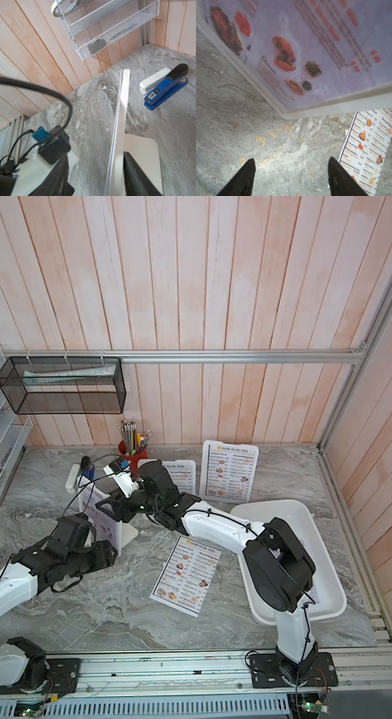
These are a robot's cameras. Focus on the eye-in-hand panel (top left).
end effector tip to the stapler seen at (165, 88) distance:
297 millimeters.
